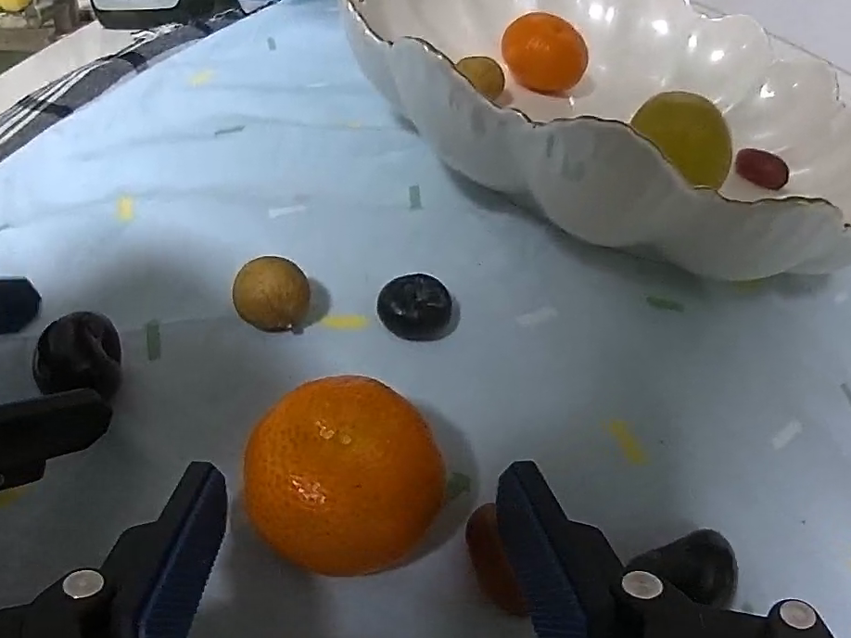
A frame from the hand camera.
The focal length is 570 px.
Prompt: Which way, left or right, should the robot turn its wrist to bring the scalloped white bowl @ (566, 154) to the middle of the picture?
(A) right
(B) left
Response: (A)

Prompt: Cutting the print down the middle and keeping only the left piece, would you still have most of the scalloped white bowl @ (566, 154)?
(A) no
(B) yes
Response: (A)

